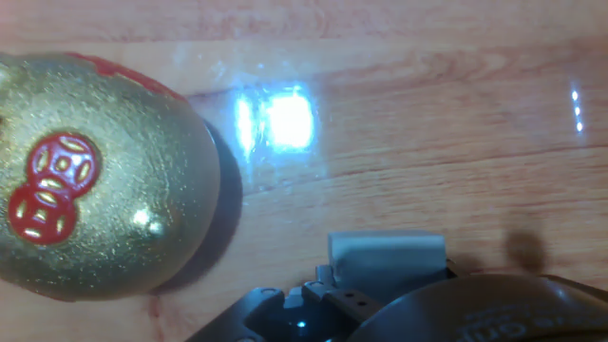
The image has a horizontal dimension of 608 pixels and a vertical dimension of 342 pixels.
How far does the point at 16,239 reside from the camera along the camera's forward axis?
0.618ft

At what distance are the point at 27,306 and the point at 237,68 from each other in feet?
0.740

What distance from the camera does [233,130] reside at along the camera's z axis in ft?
1.021

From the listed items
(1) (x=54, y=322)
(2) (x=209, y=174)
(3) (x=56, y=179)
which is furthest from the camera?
(1) (x=54, y=322)

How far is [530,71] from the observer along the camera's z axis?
316 millimetres

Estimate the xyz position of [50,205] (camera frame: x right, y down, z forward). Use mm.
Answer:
(-111, 14, 185)

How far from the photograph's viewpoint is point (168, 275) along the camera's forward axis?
23.7 cm

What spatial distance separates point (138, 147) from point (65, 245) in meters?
0.053

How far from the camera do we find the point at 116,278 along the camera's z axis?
0.209 m

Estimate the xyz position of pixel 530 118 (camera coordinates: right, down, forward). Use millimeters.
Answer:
(161, -40, 315)

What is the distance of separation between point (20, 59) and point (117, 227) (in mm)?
96

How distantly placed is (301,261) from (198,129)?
0.413ft

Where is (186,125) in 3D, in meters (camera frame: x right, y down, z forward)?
(-0.066, -0.025, 0.229)

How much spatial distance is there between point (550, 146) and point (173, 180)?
0.264 m

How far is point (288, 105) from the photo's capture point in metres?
0.313

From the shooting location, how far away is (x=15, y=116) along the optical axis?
19.2cm

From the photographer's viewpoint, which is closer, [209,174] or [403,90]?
[209,174]

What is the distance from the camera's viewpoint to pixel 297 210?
31.0cm

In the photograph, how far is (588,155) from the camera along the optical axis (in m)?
0.314

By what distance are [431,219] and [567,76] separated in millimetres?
145

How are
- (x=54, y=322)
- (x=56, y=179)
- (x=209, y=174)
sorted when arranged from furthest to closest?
(x=54, y=322), (x=209, y=174), (x=56, y=179)

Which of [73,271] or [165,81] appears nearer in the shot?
[73,271]

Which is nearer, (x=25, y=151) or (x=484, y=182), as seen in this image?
(x=25, y=151)
